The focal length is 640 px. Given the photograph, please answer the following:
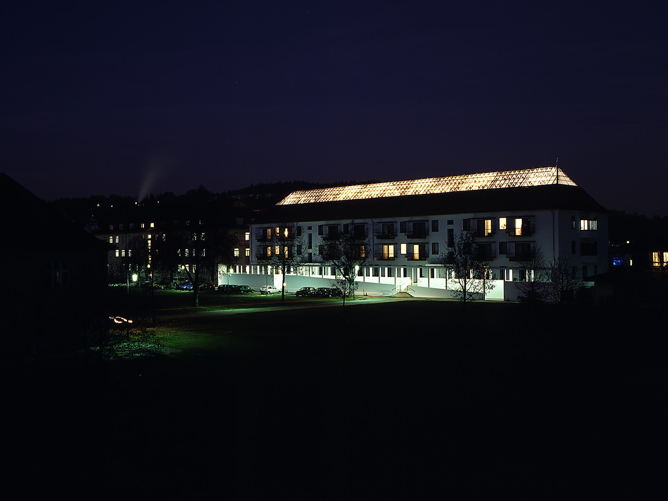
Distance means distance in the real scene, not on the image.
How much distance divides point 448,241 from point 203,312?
30863mm

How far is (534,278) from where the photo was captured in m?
60.6

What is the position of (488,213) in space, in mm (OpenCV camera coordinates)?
(17156, -4079, 70244)

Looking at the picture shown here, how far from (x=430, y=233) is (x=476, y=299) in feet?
37.5

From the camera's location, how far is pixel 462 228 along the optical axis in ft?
238

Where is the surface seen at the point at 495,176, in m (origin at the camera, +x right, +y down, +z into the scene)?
(19.60, -9.01, 76.75)

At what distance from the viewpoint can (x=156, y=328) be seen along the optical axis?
42.8 metres

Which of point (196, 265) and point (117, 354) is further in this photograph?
point (196, 265)

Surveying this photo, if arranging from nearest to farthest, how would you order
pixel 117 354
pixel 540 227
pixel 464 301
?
pixel 117 354 → pixel 464 301 → pixel 540 227

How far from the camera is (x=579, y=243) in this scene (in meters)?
67.8

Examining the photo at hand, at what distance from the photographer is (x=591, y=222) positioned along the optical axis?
229ft

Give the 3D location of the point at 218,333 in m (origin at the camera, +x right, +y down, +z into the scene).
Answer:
(-7.43, 5.35, 41.34)

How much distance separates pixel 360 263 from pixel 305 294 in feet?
25.8

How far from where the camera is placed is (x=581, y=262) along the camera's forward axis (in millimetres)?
67714

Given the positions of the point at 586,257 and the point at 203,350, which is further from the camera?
the point at 586,257

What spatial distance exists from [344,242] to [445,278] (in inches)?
535

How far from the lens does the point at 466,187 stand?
78266 millimetres

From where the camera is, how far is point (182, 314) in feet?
178

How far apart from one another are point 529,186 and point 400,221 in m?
15.9

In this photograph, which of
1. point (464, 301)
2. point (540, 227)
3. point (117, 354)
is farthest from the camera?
point (540, 227)

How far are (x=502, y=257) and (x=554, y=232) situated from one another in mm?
6381

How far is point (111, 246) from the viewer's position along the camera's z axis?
36334 mm

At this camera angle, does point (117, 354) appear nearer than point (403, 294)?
Yes
